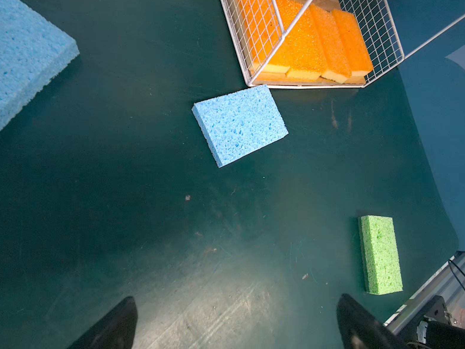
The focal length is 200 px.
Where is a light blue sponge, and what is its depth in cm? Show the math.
Position in the image: (239, 119)
Edge pixels: (228, 94), (254, 150)
Apparent size = sqrt((254 - 228)^2 + (150 - 94)^2) = 62 px
Real size: about 7.2 cm
Distance = focal length * real size / apparent size = 200 * 7.2 / 62 = 23.2 cm
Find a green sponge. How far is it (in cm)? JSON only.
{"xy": [380, 256], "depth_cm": 32.0}
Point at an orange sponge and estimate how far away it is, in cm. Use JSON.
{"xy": [350, 33], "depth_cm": 37.0}
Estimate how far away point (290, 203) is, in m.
0.281
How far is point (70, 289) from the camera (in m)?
0.164
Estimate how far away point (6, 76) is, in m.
0.156
